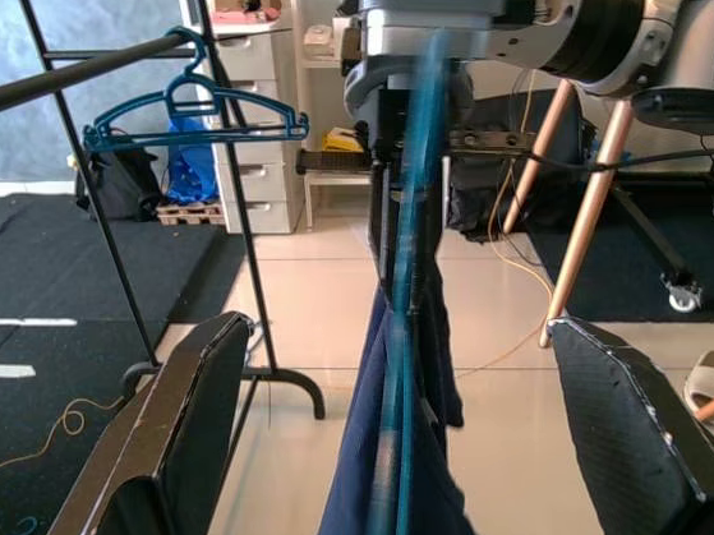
farther one between the spot at pixel column 198, row 340 and the spot at pixel column 173, row 519 ... the spot at pixel column 198, row 340
dist the spot at pixel column 417, row 35 to the spot at pixel column 609, row 405 ... 0.15 m
distance camera to the spot at pixel column 659, row 416 ... 0.07 m
depth of the spot at pixel column 185, row 508 ... 0.07 m
the spot at pixel column 417, row 35 camera distance ... 0.19 m
the spot at pixel column 675, row 40 range from camera ... 0.30 m
viewer distance to the spot at pixel column 609, row 405 ... 0.08 m
